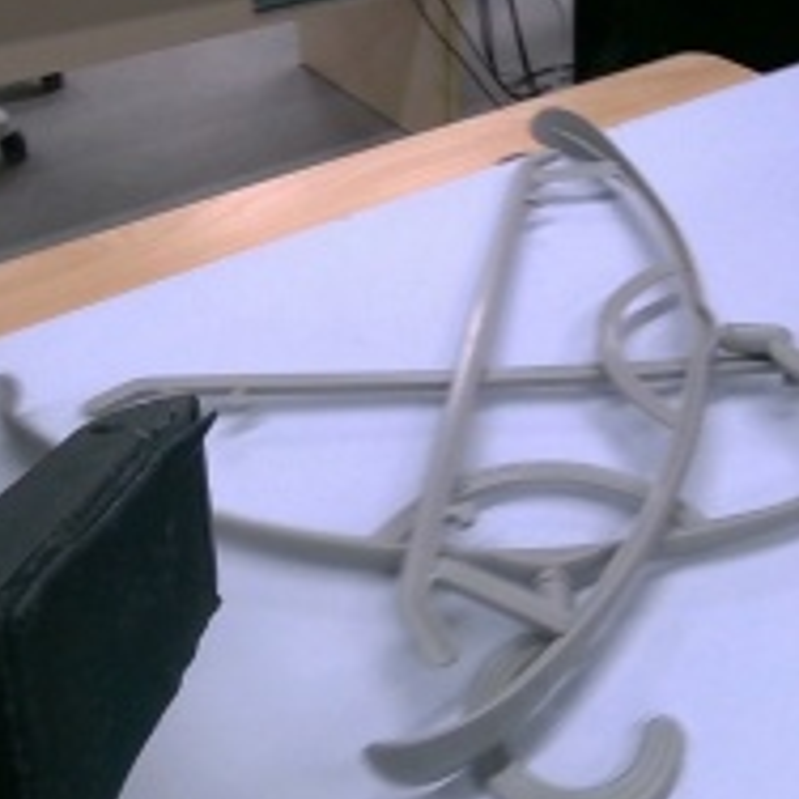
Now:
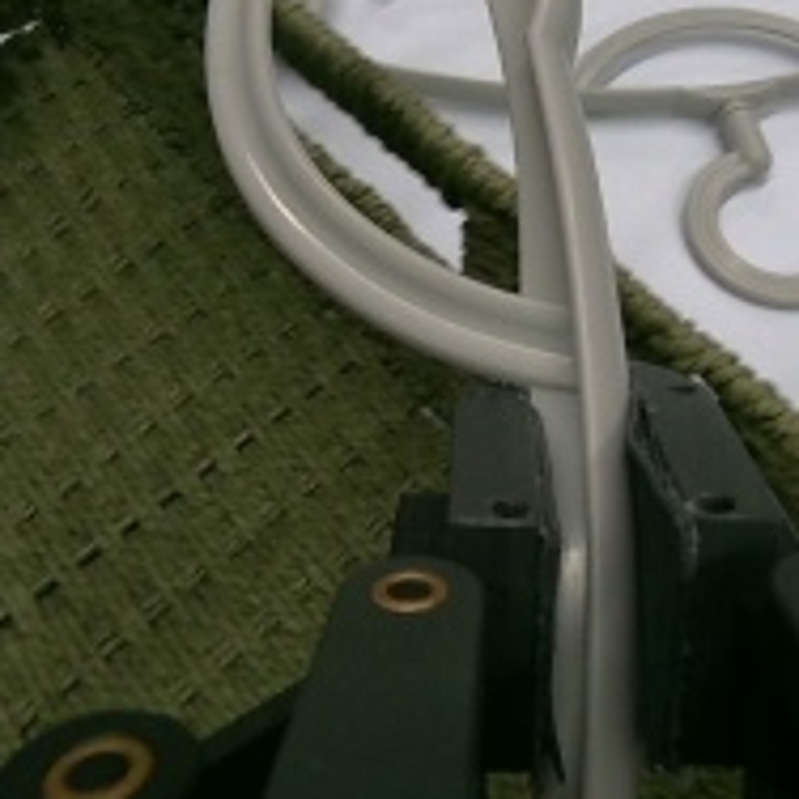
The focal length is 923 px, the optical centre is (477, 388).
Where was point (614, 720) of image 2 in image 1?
on the gripper
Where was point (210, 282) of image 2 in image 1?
out of view
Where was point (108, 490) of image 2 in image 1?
out of view
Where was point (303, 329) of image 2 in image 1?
out of view
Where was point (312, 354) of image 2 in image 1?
out of view
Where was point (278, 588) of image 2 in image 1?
out of view
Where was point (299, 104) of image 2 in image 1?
hidden
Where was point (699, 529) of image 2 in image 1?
on the gripper
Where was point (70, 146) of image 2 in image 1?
out of view
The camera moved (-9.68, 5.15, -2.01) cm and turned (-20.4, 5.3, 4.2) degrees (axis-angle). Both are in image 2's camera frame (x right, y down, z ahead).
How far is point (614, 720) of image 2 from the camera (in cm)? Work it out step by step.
Match in image 1: it moves with the camera, so can't triangulate
Depth by eye ≈ 8.3 cm
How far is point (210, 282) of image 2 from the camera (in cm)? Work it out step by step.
Match in image 1: out of view, so can't triangulate
Depth by eye ≈ 28.5 cm
